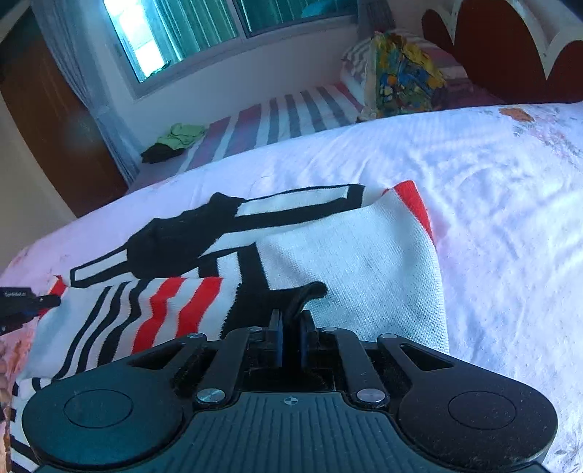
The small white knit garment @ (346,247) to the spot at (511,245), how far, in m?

Around 0.139 meters.

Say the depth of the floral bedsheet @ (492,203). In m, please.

Around 0.192 meters.

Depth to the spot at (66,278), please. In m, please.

Around 0.297 meters.

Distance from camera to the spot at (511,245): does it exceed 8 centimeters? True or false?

True.

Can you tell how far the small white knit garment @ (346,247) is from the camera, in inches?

Around 7.6 inches.

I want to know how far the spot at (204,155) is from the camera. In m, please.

Around 1.205 meters.

